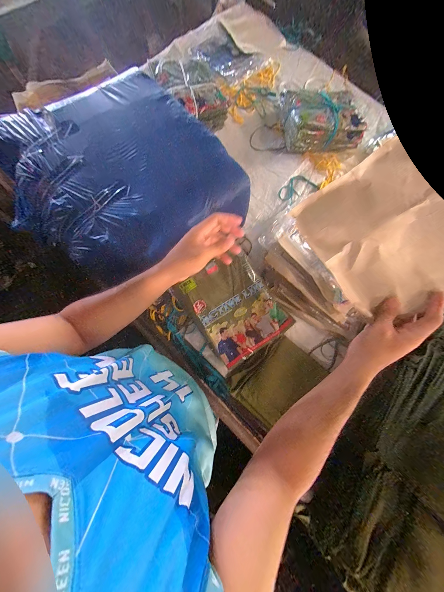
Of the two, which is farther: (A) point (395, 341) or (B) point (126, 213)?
(B) point (126, 213)

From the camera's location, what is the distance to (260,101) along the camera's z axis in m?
0.84

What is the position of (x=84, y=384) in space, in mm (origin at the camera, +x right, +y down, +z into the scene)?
(-164, 105, 246)

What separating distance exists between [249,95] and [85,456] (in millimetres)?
1176

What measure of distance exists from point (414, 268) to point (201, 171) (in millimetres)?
464

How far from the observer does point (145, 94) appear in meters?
0.53

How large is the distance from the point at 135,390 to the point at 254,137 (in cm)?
93.1

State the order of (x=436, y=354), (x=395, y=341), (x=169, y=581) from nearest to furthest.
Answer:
(x=169, y=581)
(x=395, y=341)
(x=436, y=354)

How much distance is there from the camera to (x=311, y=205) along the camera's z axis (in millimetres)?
358

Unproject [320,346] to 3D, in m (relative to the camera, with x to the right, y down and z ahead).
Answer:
(0.295, 0.151, 0.618)

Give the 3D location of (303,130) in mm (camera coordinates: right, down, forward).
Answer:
(268, -547, 682)

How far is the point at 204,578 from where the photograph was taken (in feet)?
0.58

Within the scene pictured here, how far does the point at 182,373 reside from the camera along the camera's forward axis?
51.5 centimetres

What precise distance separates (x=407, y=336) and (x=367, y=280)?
0.339 ft

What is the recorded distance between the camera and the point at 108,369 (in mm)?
294

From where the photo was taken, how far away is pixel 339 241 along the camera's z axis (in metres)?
0.35

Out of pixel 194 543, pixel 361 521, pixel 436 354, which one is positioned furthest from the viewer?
pixel 436 354

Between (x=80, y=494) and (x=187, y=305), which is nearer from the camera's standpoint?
(x=80, y=494)

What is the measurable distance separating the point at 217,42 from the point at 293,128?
63.4 cm

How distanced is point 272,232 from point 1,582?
626 millimetres

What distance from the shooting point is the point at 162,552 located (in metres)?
0.17

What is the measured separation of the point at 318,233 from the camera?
355 millimetres

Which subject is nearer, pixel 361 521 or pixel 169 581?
pixel 169 581
